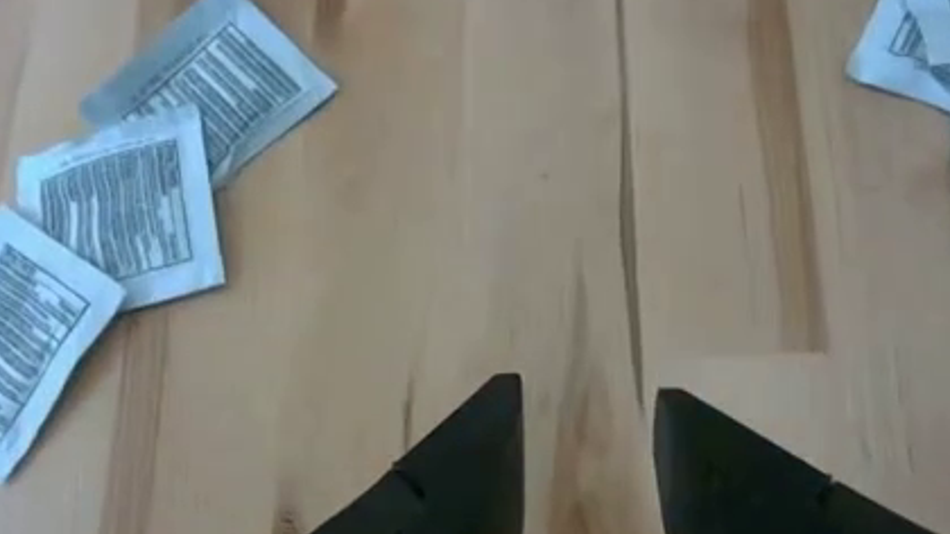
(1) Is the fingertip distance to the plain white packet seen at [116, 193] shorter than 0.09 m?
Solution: no
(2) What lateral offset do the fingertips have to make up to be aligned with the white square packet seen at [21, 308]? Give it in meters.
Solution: left 0.140 m
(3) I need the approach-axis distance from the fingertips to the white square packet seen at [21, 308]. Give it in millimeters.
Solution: 78 mm
